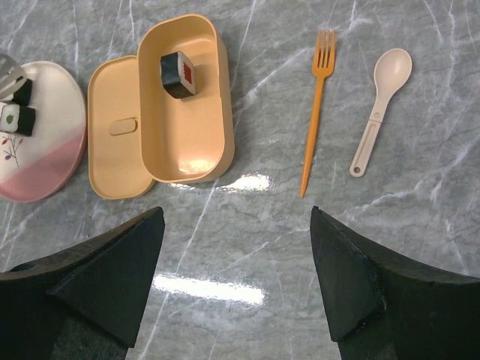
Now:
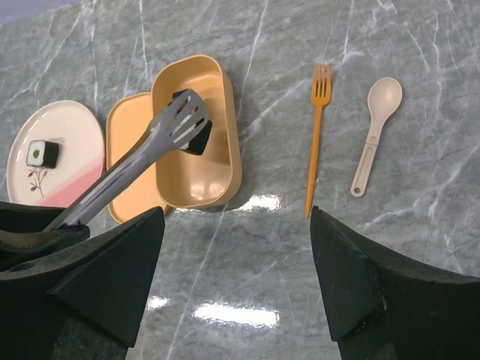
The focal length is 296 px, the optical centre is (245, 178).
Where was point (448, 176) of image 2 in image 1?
[454, 158]
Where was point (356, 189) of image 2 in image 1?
[356, 168]
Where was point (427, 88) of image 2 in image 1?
[439, 62]
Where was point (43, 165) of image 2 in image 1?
[18, 132]
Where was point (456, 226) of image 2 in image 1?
[458, 211]
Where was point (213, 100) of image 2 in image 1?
[205, 67]
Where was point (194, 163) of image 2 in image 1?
[183, 136]
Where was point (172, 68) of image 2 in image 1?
[162, 28]
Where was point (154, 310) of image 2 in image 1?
hidden
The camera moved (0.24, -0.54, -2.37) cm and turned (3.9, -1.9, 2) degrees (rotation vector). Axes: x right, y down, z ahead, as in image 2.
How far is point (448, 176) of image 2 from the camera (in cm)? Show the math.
Same point in image 1: (454, 158)
Lens distortion: small
Corrected for the turn = (454, 158) rotated by (-3.9, 1.9, -2) degrees = (468, 170)
Parallax in x = 468 - 448 = 20 px
Pixels from centre = 468 - 245 = 223 px
Depth = (focal length * move right - pixels from centre * move ahead) / parallax = (296 * 0.24 - 223 * (-2.37)) / 20 = (71.04 - (-528.51)) / 20 = 599.55 / 20 = 30.0 cm
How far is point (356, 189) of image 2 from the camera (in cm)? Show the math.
Same point in image 1: (356, 168)
Lens distortion: small
Corrected for the turn = (356, 168) rotated by (-3.9, 1.9, -2) degrees = (367, 184)
Parallax in x = 367 - 356 = 11 px
Pixels from centre = 367 - 245 = 122 px
Depth = (focal length * move right - pixels from centre * move ahead) / parallax = (296 * 0.24 - 122 * (-2.37)) / 11 = (71.04 - (-289.14)) / 11 = 360.18 / 11 = 32.7 cm
